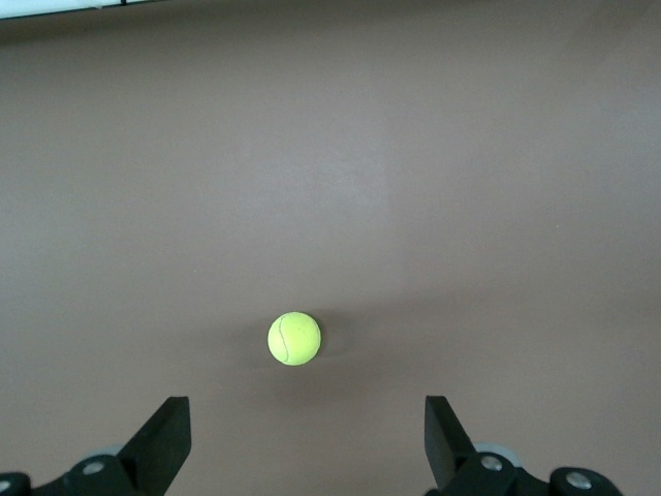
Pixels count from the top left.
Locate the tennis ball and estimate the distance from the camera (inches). column 294, row 338, 19.1 inches
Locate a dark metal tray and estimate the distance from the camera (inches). not visible
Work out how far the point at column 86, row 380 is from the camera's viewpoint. ~21.2 inches
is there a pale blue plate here no
